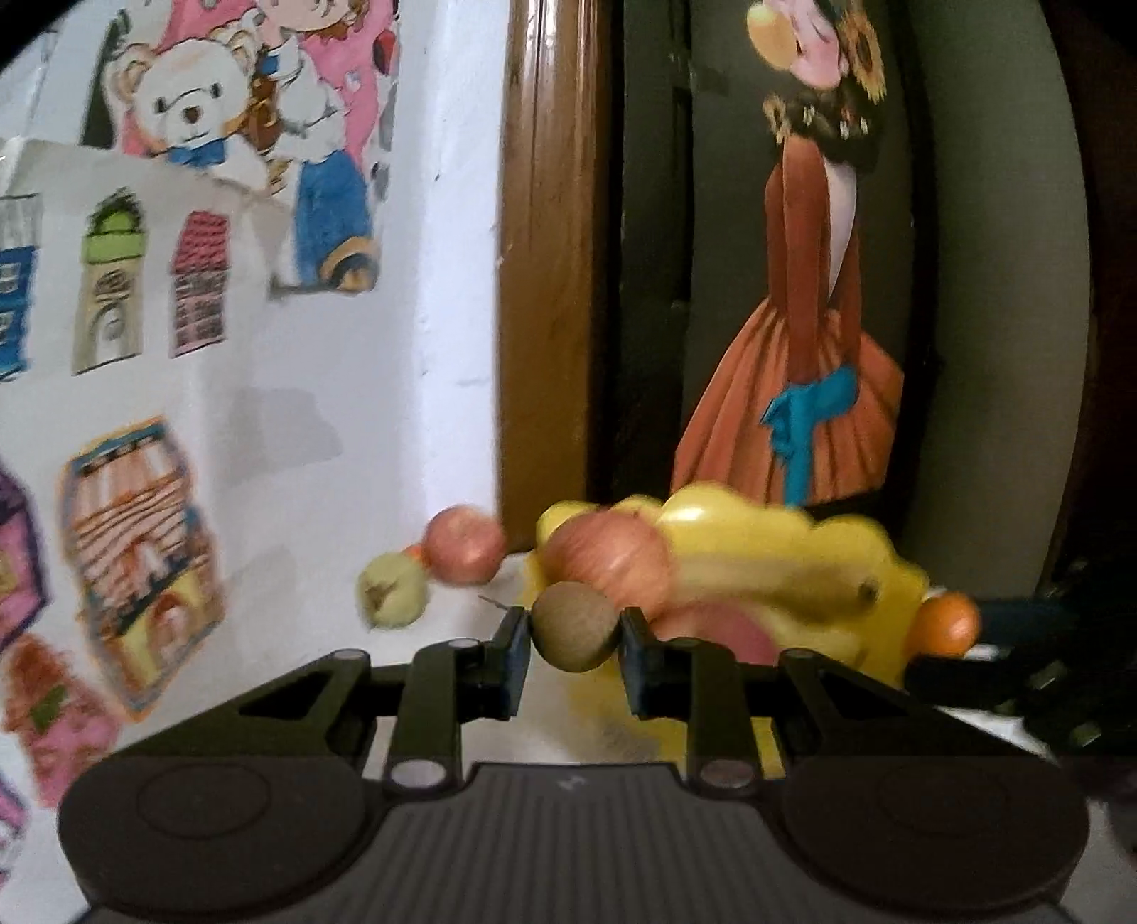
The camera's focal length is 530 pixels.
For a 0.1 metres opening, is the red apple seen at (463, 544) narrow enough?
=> Yes
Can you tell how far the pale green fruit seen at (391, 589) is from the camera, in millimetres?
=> 341 millimetres
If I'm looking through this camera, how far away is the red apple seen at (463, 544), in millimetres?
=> 402 millimetres
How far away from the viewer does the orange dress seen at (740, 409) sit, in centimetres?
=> 75.3 centimetres
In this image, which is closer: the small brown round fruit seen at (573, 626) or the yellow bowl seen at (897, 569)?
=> The small brown round fruit
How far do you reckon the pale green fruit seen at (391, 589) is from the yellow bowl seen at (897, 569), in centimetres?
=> 31.8 centimetres
